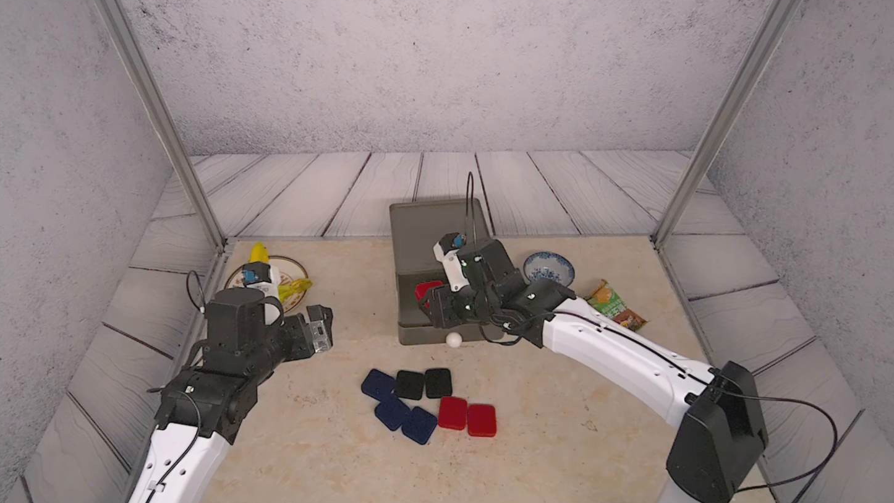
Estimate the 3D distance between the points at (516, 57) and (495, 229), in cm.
45.6
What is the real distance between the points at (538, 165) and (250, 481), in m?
0.91
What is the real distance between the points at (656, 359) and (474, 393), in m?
0.50
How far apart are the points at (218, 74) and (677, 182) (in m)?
1.07
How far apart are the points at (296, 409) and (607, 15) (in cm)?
95.9
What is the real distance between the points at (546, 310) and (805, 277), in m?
0.57
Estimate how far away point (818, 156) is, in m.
0.78
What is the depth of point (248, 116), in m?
1.01
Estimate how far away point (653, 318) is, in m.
1.08
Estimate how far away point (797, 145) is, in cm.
82.9
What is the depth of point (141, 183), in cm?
93.9
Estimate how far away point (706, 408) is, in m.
0.45
